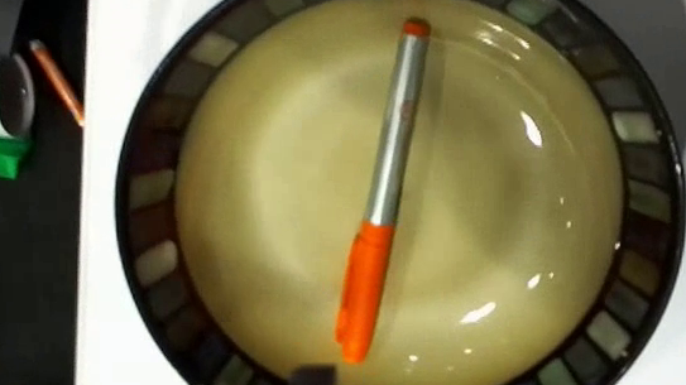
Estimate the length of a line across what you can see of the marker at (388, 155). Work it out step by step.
Physical size ≈ 13.5 cm
Endpoints: (348, 361), (416, 19)
Size in the image = sqrt((416 - 348)^2 + (361 - 19)^2) = 349 px
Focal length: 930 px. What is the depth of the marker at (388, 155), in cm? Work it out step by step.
Depth = focal length * physical size / size in the image = 930 * 13.5 / 349 = 36.0 cm
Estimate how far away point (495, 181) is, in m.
0.37
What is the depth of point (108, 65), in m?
0.35
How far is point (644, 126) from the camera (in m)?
0.33
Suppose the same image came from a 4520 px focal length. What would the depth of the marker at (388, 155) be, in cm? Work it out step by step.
Depth = focal length * physical size / size in the image = 4520 * 13.5 / 349 = 174.8 cm
